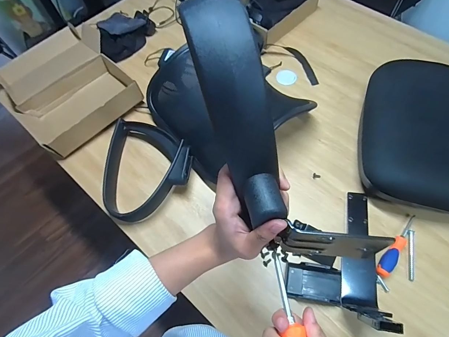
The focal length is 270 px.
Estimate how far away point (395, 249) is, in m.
0.626
